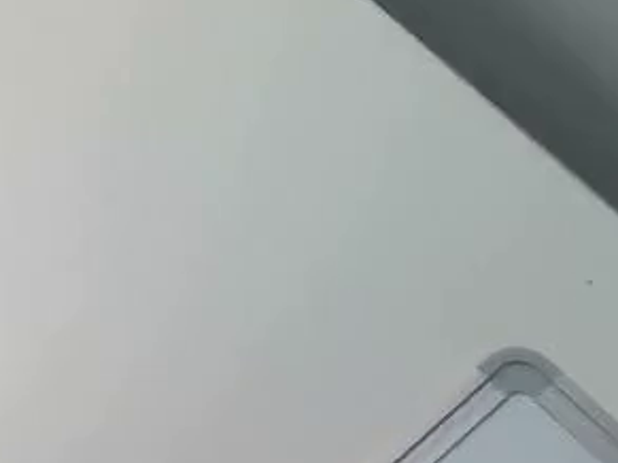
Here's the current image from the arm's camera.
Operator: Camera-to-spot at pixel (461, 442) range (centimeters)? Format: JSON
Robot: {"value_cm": 50.0}
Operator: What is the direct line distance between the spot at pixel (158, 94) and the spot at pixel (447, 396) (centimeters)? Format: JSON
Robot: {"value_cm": 19.2}
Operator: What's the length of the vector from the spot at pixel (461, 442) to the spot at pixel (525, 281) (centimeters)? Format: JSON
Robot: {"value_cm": 8.4}
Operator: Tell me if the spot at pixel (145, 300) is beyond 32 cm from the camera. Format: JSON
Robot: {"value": true}
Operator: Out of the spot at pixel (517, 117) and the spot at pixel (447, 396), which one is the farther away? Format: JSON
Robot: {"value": "spot at pixel (517, 117)"}
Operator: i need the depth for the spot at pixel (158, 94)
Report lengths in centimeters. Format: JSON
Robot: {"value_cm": 58.8}
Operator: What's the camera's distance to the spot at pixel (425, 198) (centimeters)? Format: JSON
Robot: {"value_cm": 56.7}
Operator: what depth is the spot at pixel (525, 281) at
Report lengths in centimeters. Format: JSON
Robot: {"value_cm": 54.8}
